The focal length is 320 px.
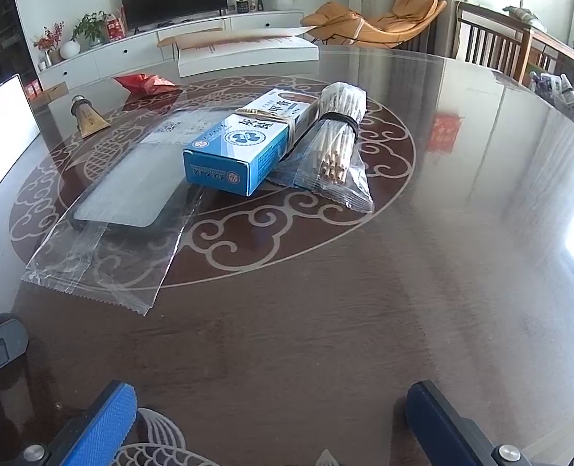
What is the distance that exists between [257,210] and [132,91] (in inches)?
13.18

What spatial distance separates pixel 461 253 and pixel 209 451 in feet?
0.514

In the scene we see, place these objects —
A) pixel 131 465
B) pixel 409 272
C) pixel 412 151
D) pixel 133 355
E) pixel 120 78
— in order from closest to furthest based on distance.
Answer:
pixel 131 465, pixel 133 355, pixel 409 272, pixel 412 151, pixel 120 78

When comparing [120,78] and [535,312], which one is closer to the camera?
[535,312]

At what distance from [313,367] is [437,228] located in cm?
11.1

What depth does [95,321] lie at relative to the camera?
5.18 inches

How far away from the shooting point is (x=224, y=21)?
88.76 inches

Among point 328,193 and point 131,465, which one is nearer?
point 131,465

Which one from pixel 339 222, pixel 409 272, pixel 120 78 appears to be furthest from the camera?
pixel 120 78

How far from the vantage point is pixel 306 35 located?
2421 millimetres

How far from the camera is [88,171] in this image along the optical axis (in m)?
0.236

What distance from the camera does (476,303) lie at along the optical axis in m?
0.136

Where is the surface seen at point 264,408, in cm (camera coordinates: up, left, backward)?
(-6.4, 0.8, -10.5)

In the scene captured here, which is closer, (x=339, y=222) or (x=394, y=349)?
(x=394, y=349)

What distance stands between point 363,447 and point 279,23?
9.691 ft

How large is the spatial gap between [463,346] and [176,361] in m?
0.124

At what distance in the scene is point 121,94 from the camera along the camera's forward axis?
39.8cm

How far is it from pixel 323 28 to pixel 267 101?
6.358 ft

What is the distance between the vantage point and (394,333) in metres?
0.126

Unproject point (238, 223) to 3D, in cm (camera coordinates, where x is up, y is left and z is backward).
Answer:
(0.6, 2.6, -17.6)

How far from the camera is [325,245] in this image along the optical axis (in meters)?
0.163

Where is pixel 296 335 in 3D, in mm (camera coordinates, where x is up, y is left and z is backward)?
(-42, -4, -127)

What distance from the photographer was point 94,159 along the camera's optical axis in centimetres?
25.1
